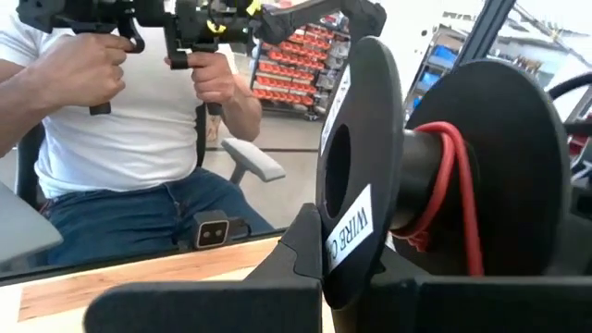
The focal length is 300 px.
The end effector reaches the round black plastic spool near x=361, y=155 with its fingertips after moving 0.2 inches right, 1.3 inches up and 1.0 inches back.
